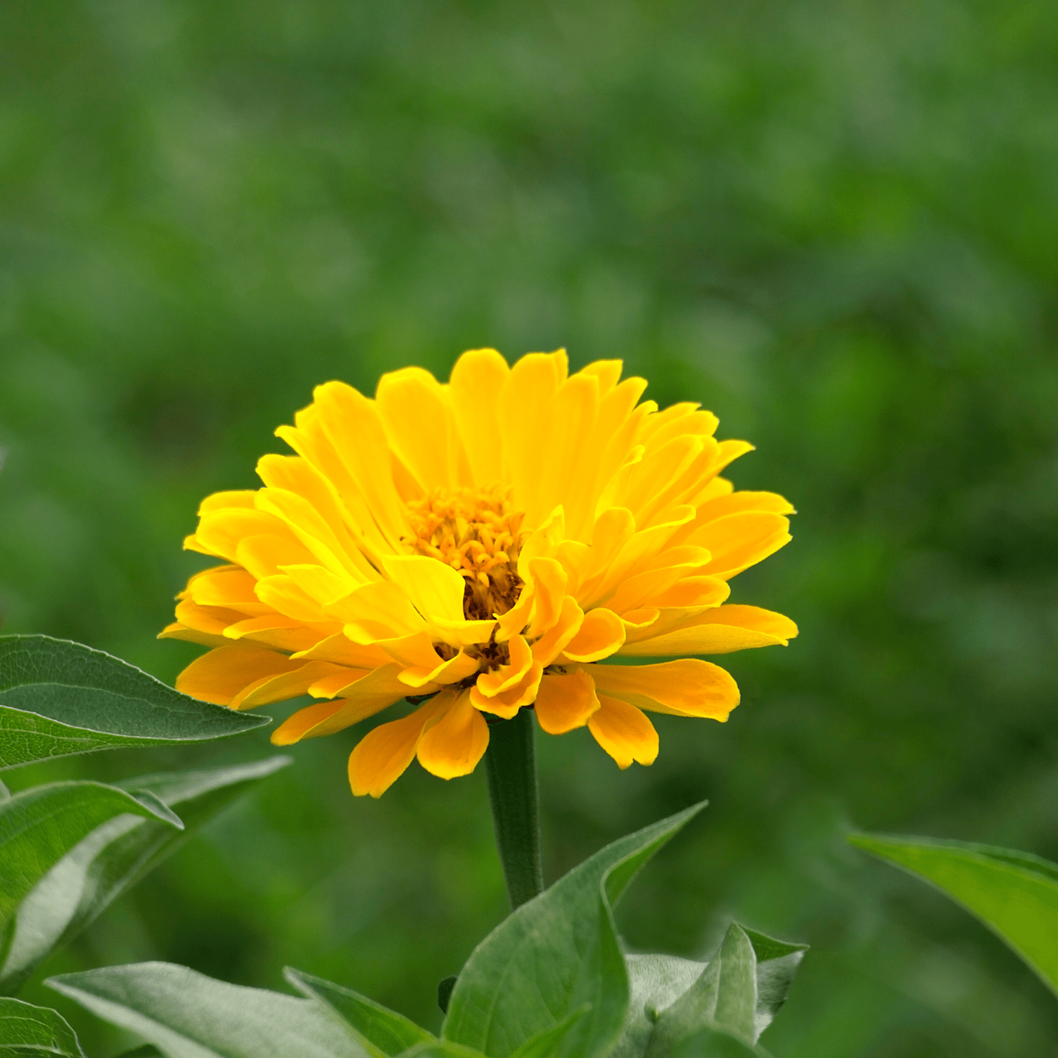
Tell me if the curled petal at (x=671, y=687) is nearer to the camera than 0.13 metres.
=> no
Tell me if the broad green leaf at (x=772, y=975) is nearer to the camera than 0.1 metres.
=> no
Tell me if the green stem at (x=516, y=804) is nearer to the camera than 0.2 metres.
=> no
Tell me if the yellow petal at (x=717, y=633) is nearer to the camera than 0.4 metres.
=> yes
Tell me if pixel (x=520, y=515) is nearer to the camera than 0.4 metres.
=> yes
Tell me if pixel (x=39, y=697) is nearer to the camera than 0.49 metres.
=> yes
